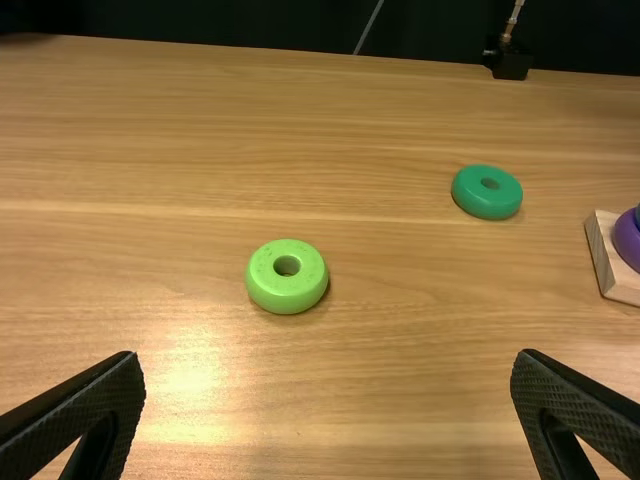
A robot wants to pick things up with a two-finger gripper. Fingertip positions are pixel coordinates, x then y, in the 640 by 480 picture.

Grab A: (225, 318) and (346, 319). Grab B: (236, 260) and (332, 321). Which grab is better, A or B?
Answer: B

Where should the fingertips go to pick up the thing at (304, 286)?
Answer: [[230, 283], [342, 283]]

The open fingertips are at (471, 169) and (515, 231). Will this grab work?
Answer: Yes

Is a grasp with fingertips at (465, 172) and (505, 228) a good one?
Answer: Yes

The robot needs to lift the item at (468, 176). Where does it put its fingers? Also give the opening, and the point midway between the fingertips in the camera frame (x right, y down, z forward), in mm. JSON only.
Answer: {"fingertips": [[439, 181], [529, 215]], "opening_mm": 79, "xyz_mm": [137, -35, 335]}

